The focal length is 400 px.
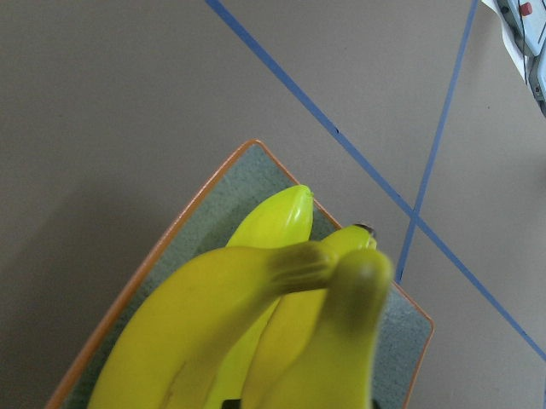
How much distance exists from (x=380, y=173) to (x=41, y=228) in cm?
29.4

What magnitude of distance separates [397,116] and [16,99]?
341mm

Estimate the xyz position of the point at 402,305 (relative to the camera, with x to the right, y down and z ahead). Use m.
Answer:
(0.093, 0.072, 0.285)

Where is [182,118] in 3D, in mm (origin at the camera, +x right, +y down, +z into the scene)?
(-59, -57, 260)

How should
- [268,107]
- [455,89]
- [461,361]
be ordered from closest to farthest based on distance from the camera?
[268,107], [461,361], [455,89]

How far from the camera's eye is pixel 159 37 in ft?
0.84

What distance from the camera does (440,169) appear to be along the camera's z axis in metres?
0.46

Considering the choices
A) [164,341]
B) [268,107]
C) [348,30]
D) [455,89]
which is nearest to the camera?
[164,341]

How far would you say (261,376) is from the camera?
14.7cm

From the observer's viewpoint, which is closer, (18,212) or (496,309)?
(18,212)

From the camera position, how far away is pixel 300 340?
148mm

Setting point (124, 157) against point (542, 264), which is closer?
point (124, 157)

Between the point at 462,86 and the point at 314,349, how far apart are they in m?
0.52

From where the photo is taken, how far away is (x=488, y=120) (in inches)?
21.87

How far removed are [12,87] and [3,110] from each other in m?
0.01

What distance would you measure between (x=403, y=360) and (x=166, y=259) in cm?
19.5

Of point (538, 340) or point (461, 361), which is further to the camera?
point (538, 340)

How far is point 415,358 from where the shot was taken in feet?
0.94

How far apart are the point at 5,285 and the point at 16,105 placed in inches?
3.60

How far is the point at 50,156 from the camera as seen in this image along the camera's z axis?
21.0cm

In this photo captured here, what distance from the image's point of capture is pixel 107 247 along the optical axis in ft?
0.73

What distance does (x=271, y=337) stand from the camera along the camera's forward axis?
6.03 inches

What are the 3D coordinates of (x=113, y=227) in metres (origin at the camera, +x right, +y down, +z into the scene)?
(-0.091, 0.012, 0.226)
